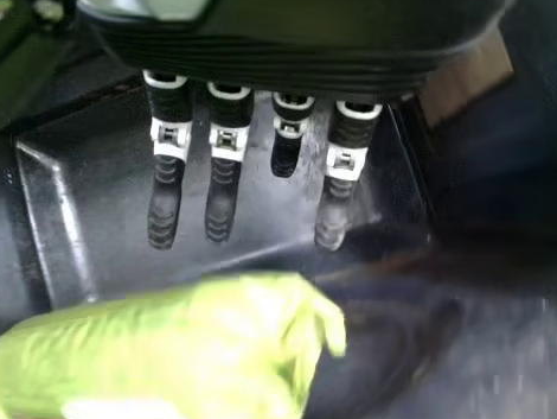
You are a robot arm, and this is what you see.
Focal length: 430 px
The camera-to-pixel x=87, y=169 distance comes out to 35.4 cm.
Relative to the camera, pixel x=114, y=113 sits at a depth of 34.8 cm.
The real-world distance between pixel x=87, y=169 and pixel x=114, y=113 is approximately 5.5 cm.
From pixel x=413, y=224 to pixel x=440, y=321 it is 18.2 cm.
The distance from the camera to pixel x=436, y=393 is 9.5 cm.
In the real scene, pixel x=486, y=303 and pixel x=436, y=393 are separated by 6.0 cm, point to point.
